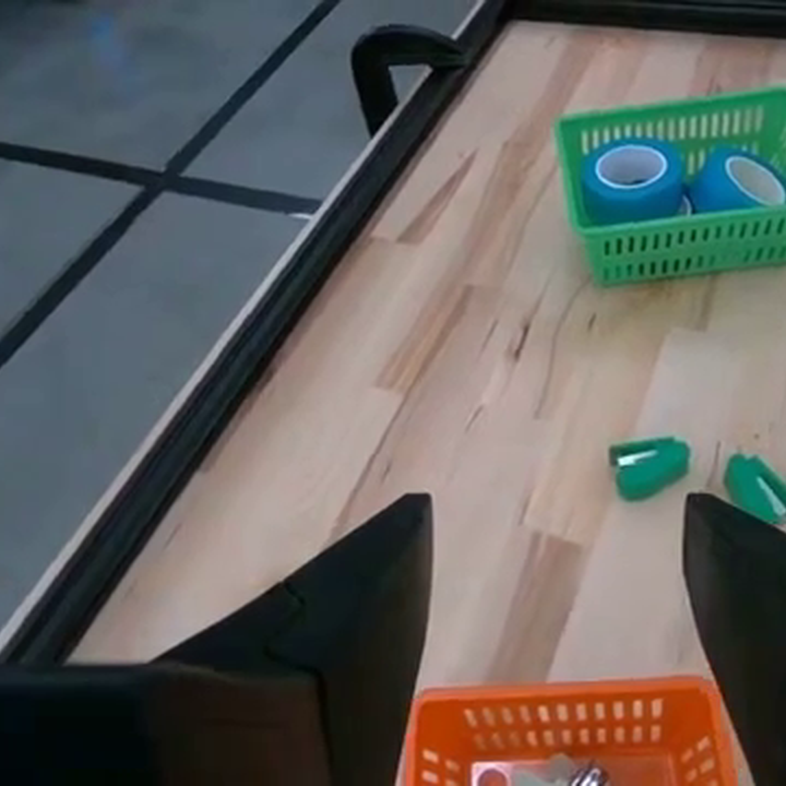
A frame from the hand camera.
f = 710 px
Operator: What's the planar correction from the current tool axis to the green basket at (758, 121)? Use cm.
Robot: right: 15.6 cm / up: 6.9 cm
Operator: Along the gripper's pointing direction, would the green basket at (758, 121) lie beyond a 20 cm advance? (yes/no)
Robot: yes
